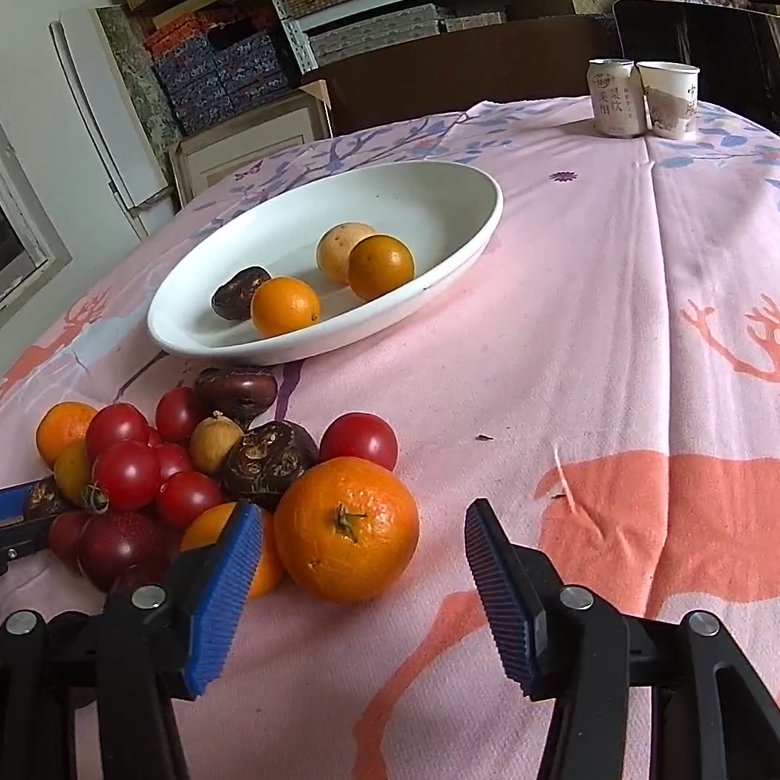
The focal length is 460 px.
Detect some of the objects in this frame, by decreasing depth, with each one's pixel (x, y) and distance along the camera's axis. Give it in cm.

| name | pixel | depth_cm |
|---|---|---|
| wooden picture frame | [199, 161] | 139.8 |
| white paper cup | [671, 89] | 31.8 |
| white oval plate | [447, 214] | 31.3 |
| small yellow fruit | [334, 248] | 27.0 |
| orange fruit | [281, 305] | 23.6 |
| orange fruit | [378, 265] | 23.2 |
| orange fruit | [66, 422] | 22.3 |
| red cherry tomato | [178, 413] | 22.0 |
| orange fruit | [72, 467] | 19.9 |
| red cherry tomato | [172, 459] | 18.4 |
| red cherry tomato | [116, 422] | 18.3 |
| red cherry tomato | [185, 495] | 16.8 |
| red cherry tomato | [367, 436] | 16.6 |
| red cherry tomato | [125, 476] | 15.9 |
| orange fruit | [206, 529] | 13.9 |
| orange fruit | [347, 528] | 12.3 |

